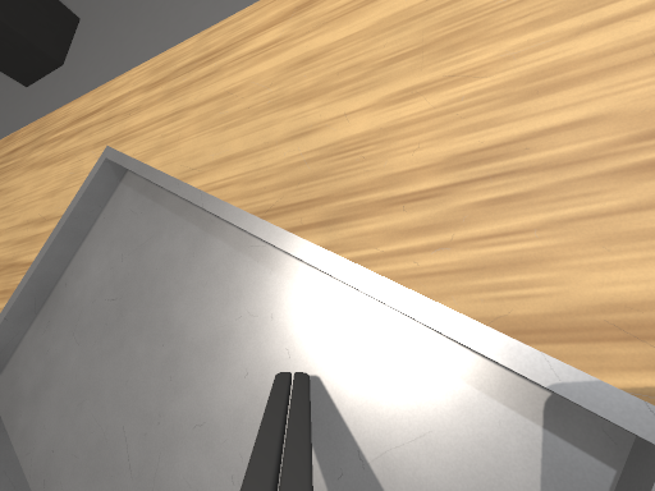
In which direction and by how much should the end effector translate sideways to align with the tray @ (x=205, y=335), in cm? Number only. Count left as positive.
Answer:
4.6
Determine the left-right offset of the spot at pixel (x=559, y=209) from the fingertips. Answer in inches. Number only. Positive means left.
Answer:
-3.7
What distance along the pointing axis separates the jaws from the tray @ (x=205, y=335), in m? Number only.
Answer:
0.032
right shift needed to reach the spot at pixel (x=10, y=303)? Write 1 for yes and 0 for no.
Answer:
0
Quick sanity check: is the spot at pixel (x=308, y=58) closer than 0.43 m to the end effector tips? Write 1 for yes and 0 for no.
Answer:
1
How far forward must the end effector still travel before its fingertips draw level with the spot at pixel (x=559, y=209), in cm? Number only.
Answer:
1.2
